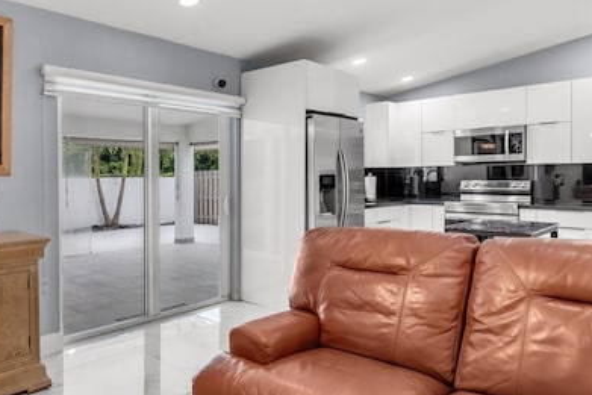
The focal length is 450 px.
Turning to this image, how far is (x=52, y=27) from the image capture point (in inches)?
116

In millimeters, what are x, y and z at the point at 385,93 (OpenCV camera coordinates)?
(1246, -1534, 6802)

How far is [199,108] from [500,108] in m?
3.71

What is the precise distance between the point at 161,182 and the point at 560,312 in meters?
3.02

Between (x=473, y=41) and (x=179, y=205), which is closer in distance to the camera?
(x=179, y=205)

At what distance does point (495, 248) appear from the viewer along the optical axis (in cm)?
200

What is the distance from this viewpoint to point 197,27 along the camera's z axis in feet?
11.9

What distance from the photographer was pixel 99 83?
10.5ft

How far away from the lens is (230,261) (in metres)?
4.58

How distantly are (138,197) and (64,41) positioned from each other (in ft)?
4.54

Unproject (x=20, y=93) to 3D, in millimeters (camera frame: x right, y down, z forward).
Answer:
(-1882, -713, 2785)

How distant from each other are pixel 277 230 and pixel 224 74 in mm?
1608

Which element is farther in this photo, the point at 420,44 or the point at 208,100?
the point at 420,44

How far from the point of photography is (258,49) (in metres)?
4.31

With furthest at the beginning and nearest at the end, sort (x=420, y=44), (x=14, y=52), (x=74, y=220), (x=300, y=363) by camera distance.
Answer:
(x=420, y=44) > (x=74, y=220) > (x=14, y=52) > (x=300, y=363)

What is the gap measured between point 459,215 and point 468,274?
416 centimetres

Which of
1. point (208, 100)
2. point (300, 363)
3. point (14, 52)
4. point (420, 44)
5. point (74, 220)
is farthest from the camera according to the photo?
point (420, 44)

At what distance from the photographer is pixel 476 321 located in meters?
1.89

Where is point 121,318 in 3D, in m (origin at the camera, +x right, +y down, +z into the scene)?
(-1.46, 1.01, 3.62)

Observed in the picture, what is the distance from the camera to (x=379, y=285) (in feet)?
6.99

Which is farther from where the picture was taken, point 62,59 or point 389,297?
point 62,59

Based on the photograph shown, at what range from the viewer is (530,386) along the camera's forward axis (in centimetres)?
171

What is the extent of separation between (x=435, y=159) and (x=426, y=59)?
4.53 ft
